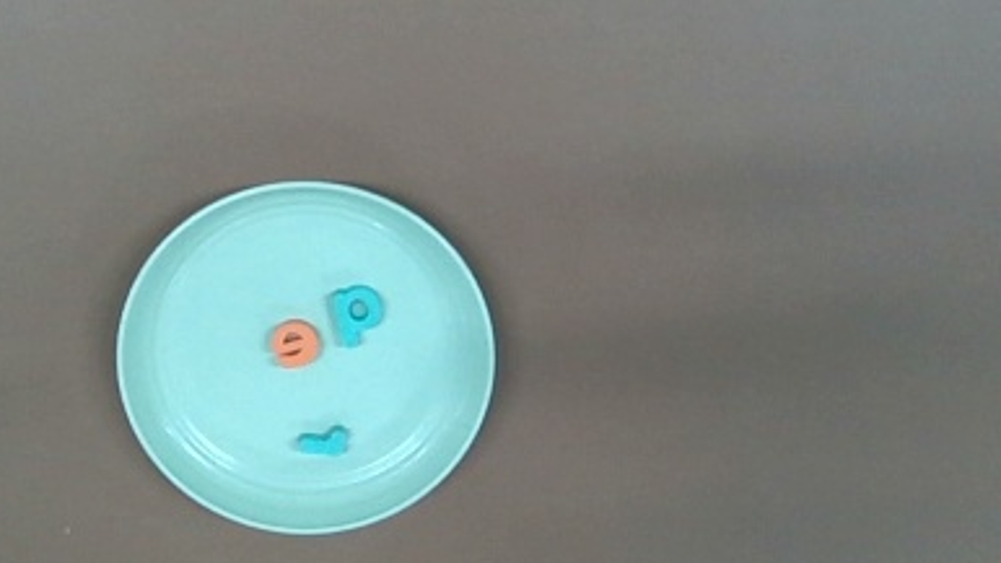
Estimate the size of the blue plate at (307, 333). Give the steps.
Physical span: about 19.8 cm
Opposite edges: (117, 358), (494, 358)
Span in pixels = 494 - 117 = 377 px
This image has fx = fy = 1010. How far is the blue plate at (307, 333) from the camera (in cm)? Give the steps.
Depth = focal length * physical span / span in pixels = 1010 * 19.8 / 377 = 53.0 cm
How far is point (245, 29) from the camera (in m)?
0.502
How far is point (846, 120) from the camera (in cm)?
52.8
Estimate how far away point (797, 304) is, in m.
0.556
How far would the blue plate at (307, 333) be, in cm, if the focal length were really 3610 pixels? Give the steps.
Depth = focal length * physical span / span in pixels = 3610 * 19.8 / 377 = 189.6 cm
